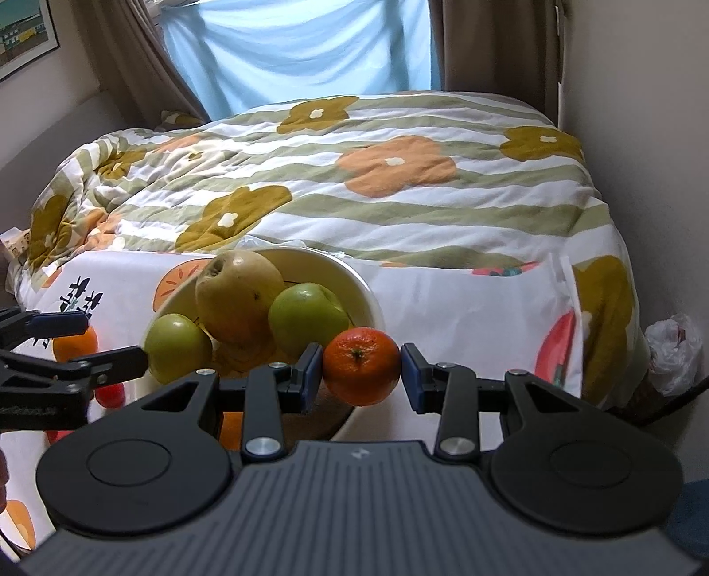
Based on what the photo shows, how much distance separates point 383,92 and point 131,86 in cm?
136.9

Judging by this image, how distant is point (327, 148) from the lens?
33.99 inches

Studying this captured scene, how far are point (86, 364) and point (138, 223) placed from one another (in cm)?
93.1

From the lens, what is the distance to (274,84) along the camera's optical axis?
1.382 meters

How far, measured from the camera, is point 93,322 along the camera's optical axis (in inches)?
12.04

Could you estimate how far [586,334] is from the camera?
0.378 metres

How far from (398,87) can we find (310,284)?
142.0 cm

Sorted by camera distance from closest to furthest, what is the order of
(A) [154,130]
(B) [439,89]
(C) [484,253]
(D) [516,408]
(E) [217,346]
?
(D) [516,408] < (E) [217,346] < (C) [484,253] < (B) [439,89] < (A) [154,130]

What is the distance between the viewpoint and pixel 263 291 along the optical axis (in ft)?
0.741

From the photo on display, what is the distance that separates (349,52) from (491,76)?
2.055ft

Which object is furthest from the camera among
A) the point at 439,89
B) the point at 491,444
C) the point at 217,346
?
the point at 439,89

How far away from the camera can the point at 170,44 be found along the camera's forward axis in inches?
47.72

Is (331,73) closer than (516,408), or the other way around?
(516,408)

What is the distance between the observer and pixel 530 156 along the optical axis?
0.680 m

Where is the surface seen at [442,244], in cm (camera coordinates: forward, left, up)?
(54.6, -14.2, 4.8)

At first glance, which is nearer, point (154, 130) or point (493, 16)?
point (493, 16)

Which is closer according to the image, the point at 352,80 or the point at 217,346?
the point at 217,346

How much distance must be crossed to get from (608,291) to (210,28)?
1819 millimetres

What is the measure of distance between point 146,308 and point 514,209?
61.7 centimetres

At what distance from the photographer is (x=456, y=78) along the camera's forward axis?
1.115 meters

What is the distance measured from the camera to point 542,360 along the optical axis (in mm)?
194

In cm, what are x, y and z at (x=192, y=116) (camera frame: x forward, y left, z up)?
(148.2, 90.2, 84.9)

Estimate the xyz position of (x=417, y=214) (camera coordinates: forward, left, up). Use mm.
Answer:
(625, -113, 114)
